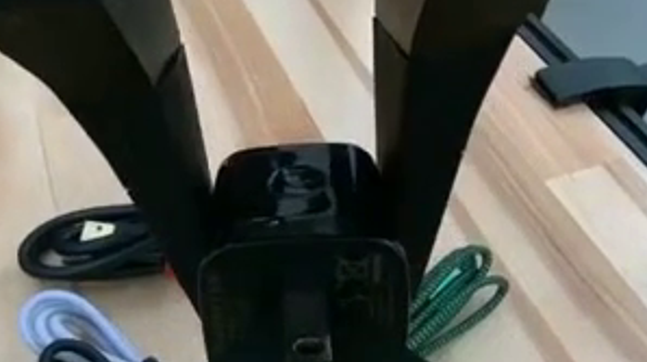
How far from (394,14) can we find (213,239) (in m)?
0.050

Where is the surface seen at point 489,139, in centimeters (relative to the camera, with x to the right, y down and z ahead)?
(8.2, -2.0, 36.6)

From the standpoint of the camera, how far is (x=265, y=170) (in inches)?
5.27

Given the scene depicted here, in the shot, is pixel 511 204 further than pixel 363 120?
No

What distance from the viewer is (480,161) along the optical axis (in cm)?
35.4

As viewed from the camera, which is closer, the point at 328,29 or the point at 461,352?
the point at 461,352

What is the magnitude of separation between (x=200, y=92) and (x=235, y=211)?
26.0cm

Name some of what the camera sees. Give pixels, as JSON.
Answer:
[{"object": "white cord", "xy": [81, 332]}]

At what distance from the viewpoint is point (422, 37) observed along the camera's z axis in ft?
0.362

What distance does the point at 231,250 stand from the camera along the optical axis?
0.114 m

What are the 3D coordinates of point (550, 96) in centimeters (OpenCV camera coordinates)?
(11.9, -4.4, 39.0)

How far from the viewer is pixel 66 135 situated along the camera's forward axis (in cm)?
34.4

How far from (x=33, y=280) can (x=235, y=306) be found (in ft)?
0.651

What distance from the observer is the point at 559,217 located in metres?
0.332

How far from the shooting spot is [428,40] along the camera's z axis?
11.1 cm

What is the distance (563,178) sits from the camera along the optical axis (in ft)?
1.152

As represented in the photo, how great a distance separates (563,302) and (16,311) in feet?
0.735

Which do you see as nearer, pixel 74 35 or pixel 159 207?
pixel 74 35
